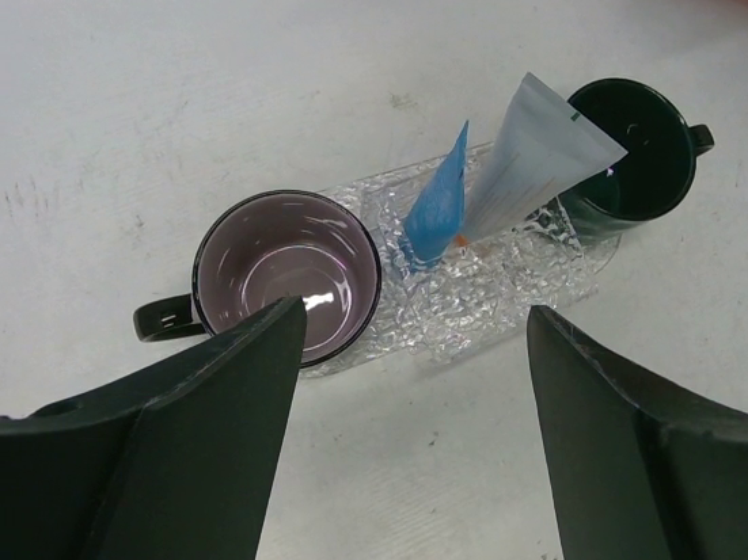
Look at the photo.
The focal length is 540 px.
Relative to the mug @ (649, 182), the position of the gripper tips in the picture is lower.
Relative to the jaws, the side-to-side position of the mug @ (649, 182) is 14.5 cm right.
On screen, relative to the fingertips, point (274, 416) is lower.
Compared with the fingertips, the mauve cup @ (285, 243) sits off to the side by 8.7 cm left.
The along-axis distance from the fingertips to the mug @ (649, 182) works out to 17.7 cm.
